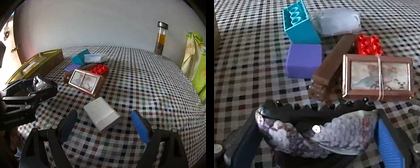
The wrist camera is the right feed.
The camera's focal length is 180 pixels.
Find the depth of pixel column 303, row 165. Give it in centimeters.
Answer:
Depth: 9.8 cm.
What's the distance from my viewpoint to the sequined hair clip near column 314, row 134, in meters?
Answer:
Close to 0.095 m.
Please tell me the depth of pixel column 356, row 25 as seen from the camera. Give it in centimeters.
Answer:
Close to 21.4 cm.
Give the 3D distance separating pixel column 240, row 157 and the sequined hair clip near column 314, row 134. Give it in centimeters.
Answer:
Roughly 4.0 cm.
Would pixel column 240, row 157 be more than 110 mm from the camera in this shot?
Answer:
No
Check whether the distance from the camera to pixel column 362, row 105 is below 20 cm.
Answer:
Yes
